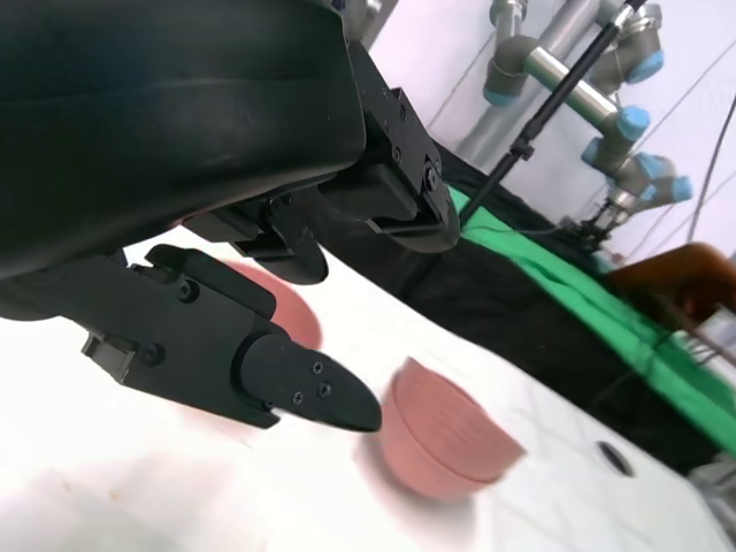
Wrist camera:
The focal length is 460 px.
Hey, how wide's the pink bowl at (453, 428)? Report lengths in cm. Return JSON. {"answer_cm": 4.9}
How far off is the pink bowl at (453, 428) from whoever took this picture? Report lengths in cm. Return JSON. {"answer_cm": 32.6}
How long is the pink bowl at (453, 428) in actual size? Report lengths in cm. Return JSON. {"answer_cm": 10.7}
